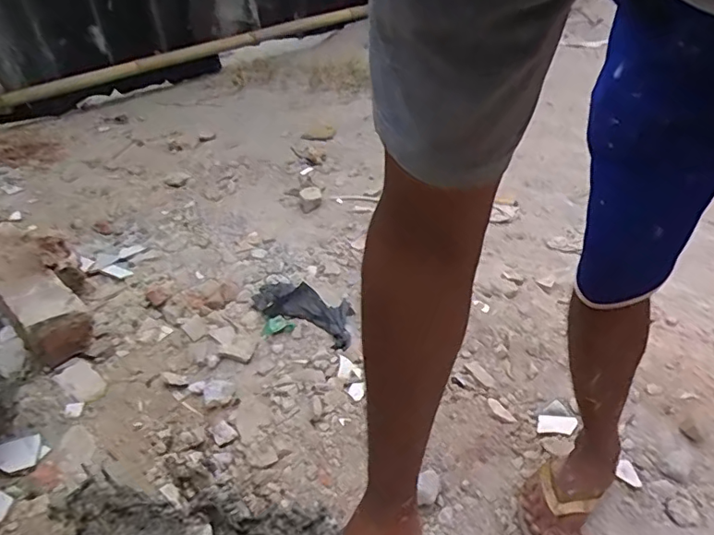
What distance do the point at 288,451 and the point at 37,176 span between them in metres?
1.30

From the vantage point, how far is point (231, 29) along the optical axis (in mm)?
2641

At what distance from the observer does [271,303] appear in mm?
1208

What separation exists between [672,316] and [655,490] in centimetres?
46.1

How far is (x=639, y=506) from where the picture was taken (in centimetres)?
85.0

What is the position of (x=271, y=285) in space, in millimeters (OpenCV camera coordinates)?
(-201, 42, 1276)

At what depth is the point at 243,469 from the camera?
90.5 centimetres

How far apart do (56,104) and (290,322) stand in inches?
58.95

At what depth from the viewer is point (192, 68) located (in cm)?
244.5

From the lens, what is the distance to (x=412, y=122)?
0.29 meters

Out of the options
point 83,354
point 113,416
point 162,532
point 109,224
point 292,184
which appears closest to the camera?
point 162,532

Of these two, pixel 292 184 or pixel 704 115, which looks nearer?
pixel 704 115

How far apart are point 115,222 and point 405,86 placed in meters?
1.54

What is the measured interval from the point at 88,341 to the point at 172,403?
22.8 centimetres

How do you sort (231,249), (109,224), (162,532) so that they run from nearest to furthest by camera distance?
1. (162,532)
2. (231,249)
3. (109,224)

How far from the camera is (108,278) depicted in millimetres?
1309

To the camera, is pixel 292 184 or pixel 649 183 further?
pixel 292 184

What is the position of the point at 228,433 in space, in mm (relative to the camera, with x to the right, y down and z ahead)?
(-226, 295, 963)

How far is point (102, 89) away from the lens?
217.3cm

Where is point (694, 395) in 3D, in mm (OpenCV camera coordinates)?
(674, 256, 1029)

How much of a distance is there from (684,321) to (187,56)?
2.12m

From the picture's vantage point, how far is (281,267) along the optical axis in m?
1.36

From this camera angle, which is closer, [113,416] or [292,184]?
[113,416]
